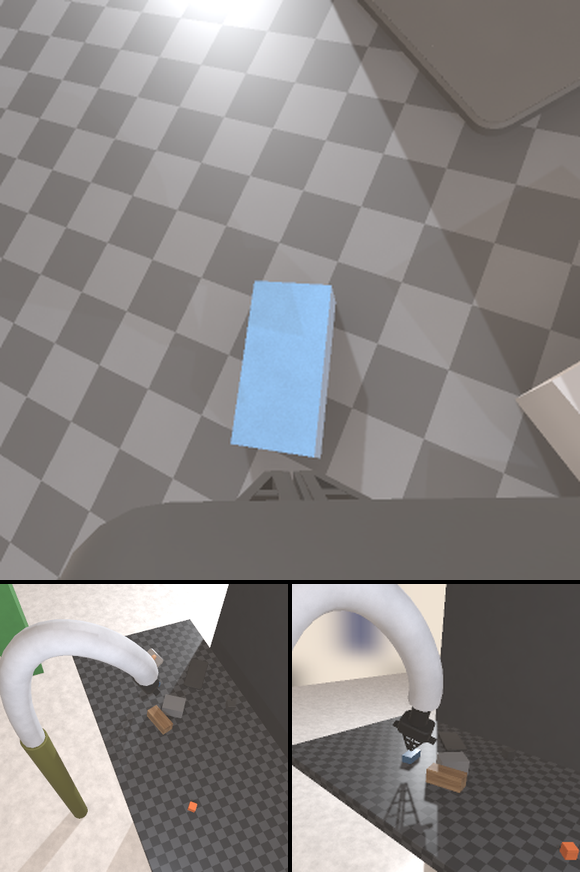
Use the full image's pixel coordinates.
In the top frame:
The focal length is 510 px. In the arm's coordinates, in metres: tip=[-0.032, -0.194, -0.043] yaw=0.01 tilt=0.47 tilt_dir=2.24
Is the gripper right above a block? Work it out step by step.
Block: at (285, 368)
Going straight down, the gripper lands at: (311, 476)
Gap right in the image ≈ -0.004 m
Gap up in the image ≈ 0.036 m
Image right, in the arm's axes = (cos(yaw), sin(yaw)) = (cos(0.01), sin(0.01)) = (1.000, 0.010)
Image up, in the arm's axes = (-sin(yaw), cos(yaw)) = (-0.010, 1.000)
Move = gap right × image right + gap up × image up = -0.004 × (1.000, 0.010) + 0.036 × (-0.010, 1.000) = (-0.004, 0.036) m
New position = tip + move = (-0.032, -0.194) + (-0.004, 0.036) = (-0.036, -0.158) m
Length of the move = √((-0.004)² + 0.036²) = 0.036 m
Lined up (within 0.02 m)? 0.036 ≥ 0.02, so no
